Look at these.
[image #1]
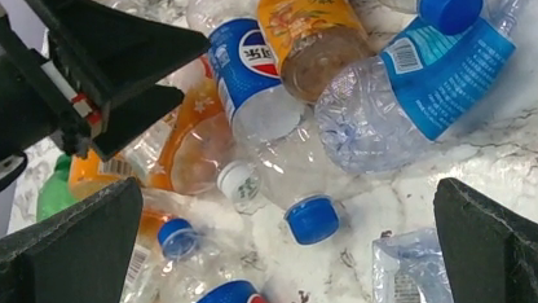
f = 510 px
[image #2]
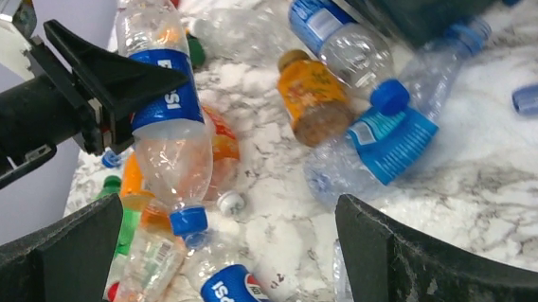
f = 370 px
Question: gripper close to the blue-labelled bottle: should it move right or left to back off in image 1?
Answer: Left.

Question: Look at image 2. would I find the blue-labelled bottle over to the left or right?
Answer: Left.

